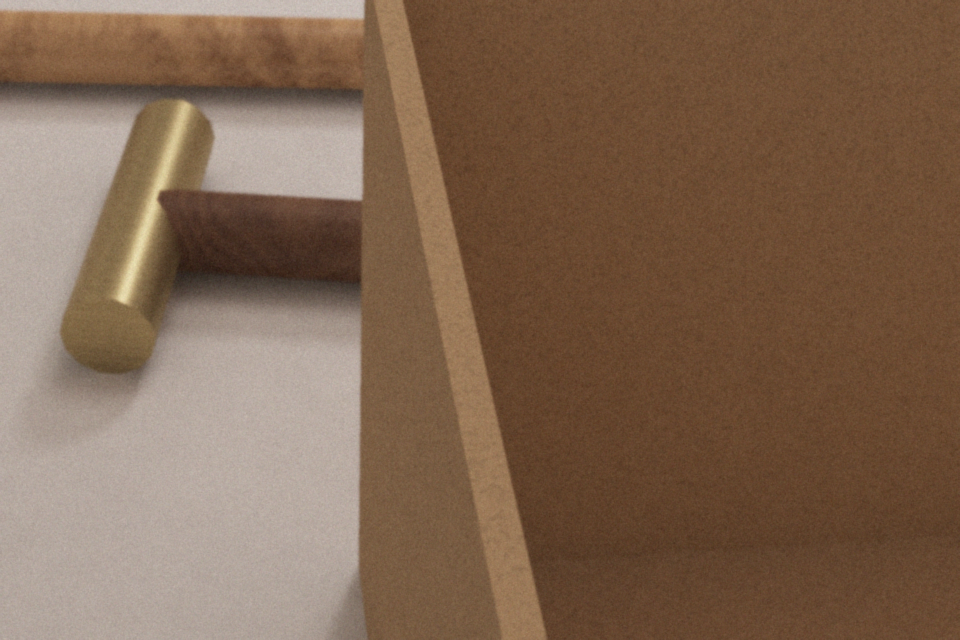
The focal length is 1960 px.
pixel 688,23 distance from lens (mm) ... 411
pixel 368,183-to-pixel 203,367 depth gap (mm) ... 147
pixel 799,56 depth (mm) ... 419
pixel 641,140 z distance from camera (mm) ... 426
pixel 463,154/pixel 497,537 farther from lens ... pixel 463,154
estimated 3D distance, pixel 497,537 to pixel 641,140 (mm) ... 183
